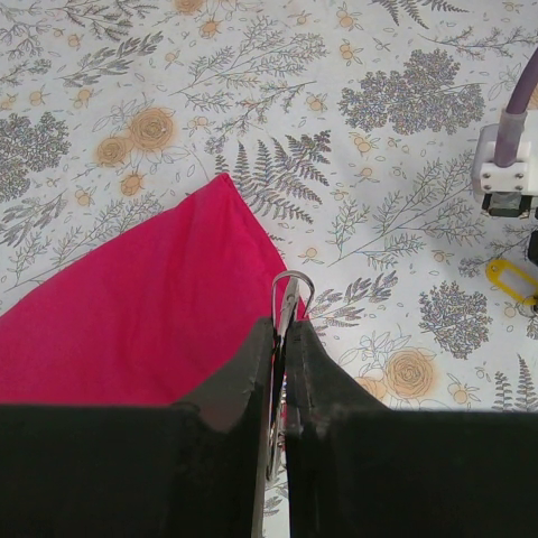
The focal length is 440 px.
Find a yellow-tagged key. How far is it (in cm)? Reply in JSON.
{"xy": [497, 268], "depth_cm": 36.2}
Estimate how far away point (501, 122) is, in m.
0.201
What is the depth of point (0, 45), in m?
0.424
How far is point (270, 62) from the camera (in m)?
0.409
